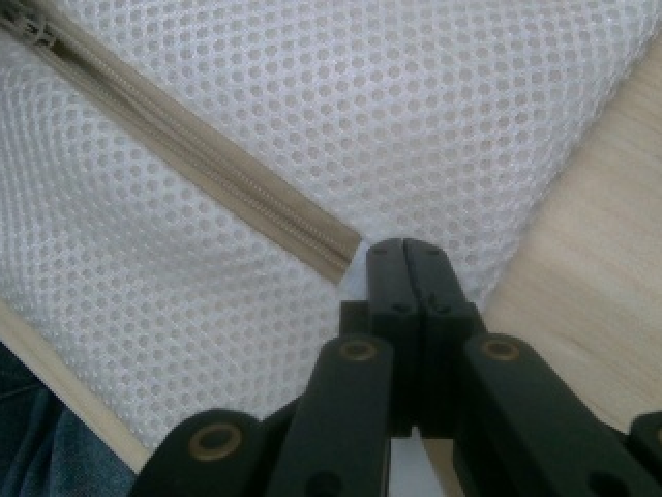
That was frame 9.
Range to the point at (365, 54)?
12.0 centimetres

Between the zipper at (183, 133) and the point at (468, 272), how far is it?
8.7 centimetres

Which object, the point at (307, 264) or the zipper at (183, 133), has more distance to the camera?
the zipper at (183, 133)

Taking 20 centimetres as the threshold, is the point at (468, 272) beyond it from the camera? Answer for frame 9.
no

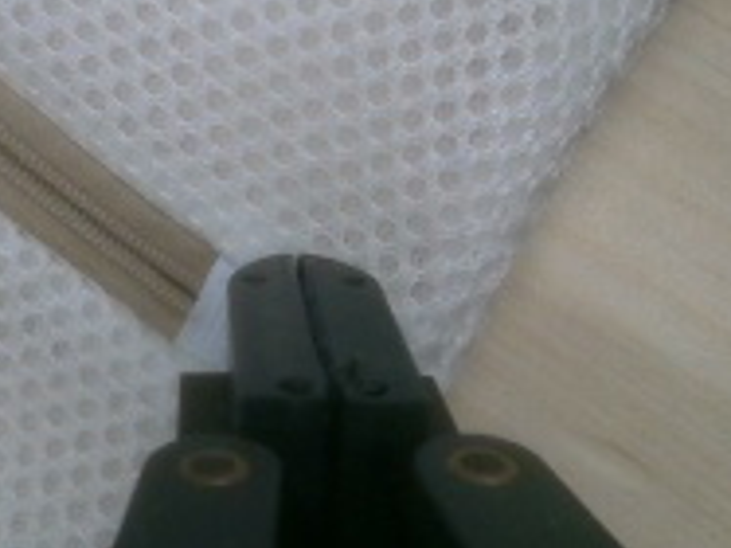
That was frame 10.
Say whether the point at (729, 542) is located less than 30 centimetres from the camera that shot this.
yes

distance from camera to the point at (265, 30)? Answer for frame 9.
12.7 centimetres

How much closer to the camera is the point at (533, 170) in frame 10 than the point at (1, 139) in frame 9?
3.0 centimetres

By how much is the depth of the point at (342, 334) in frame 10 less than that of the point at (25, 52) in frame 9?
6.1 centimetres

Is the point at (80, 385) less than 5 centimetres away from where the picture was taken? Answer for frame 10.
no

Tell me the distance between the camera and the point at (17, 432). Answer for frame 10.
9.2 centimetres

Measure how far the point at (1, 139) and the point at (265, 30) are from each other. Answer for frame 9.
8.6 centimetres

